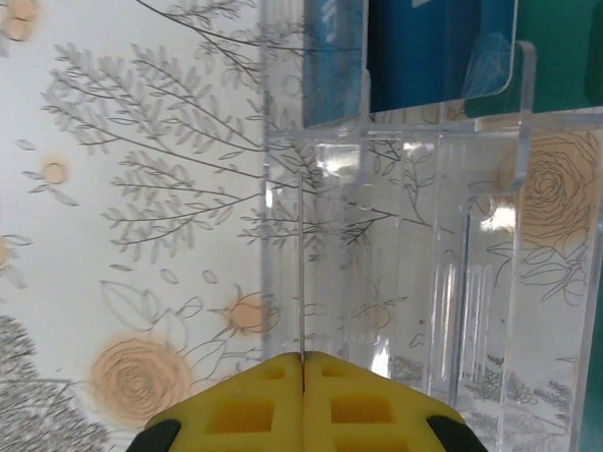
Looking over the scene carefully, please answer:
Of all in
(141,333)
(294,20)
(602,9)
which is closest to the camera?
(602,9)

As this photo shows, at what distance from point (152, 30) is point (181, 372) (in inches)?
5.07

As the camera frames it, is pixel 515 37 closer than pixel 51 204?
Yes

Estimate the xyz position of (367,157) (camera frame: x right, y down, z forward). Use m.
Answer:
(0.023, -0.025, 0.142)

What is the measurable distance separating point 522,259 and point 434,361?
0.05m

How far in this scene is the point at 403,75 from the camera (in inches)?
3.49

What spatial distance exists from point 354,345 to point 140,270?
8.7 centimetres

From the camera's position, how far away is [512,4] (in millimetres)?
70

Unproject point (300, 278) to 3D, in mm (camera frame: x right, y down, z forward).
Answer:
(0, 20, 150)

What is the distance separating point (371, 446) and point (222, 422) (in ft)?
0.09

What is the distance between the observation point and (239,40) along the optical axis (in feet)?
0.45

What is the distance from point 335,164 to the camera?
14.3 centimetres

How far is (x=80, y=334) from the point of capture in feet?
0.51

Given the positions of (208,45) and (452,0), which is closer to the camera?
(452,0)

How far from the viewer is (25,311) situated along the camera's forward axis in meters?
0.16

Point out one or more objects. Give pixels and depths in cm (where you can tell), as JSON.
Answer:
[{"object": "credit cards", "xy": [442, 38], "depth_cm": 8.0}, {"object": "clear rack", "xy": [418, 126]}]

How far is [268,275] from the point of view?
15.0 centimetres

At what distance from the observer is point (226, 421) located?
0.07 m
